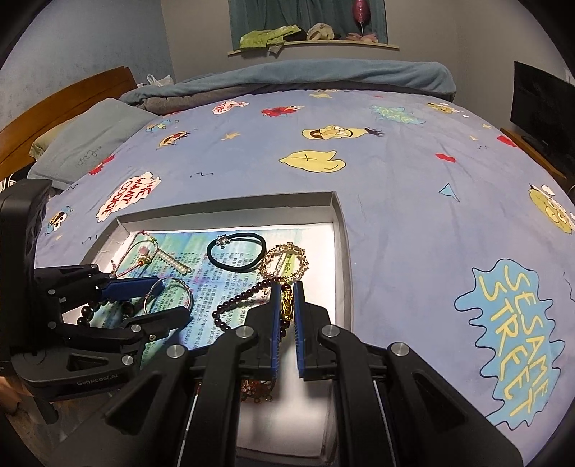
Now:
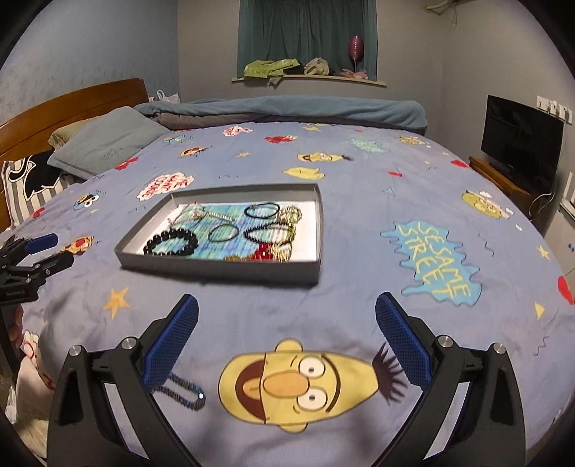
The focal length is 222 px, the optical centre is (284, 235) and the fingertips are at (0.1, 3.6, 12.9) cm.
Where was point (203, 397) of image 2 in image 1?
out of view
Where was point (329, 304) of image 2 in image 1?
out of view
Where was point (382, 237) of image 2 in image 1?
[458, 311]
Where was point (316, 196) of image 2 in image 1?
[335, 216]
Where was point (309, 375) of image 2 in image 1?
out of view
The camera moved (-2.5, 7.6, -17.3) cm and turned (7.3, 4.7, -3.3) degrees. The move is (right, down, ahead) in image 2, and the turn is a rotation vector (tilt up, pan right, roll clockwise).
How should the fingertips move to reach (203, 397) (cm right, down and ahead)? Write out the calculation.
Match in image 1: out of view, so can't triangulate
Depth: about 14.7 cm
Right of the camera: about -7.1 cm
Down from the camera: about 14.3 cm
Offset = (right, down, depth) - fingertips = (-7.1, 14.3, 14.7) - (0.1, 3.6, 12.9) = (-7.2, 10.7, 1.8) cm
If I closed now, would that point be between the fingertips? no
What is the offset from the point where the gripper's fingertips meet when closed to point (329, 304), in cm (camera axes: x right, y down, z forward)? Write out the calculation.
Match in image 1: out of view, so can't triangulate
Depth: about 20.6 cm
Right of the camera: about 4.4 cm
Down from the camera: about 6.7 cm
Offset = (right, down, depth) - fingertips = (4.4, 6.7, 20.6) - (0.1, 3.6, 12.9) = (4.3, 3.1, 7.7) cm
If I closed now, would that point be between the fingertips? no
